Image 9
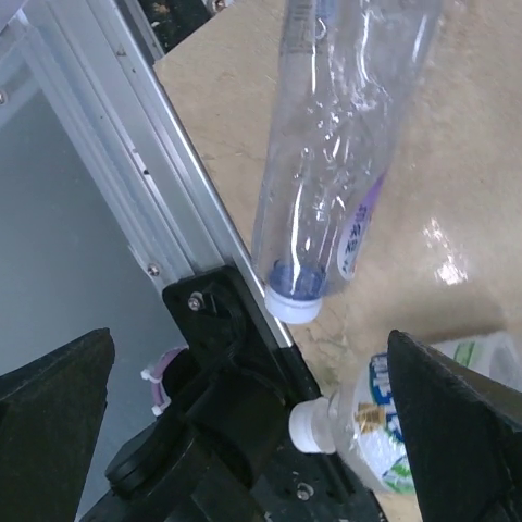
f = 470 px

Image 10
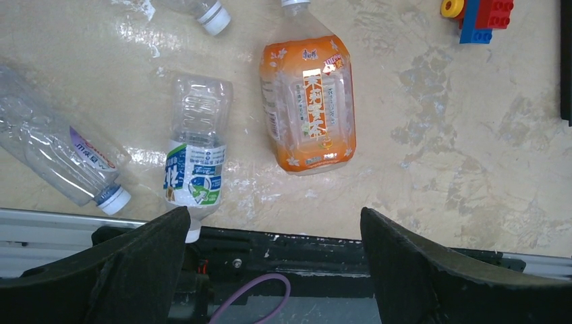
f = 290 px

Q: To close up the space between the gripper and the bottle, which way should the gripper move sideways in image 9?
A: right
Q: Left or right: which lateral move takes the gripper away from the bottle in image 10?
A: right
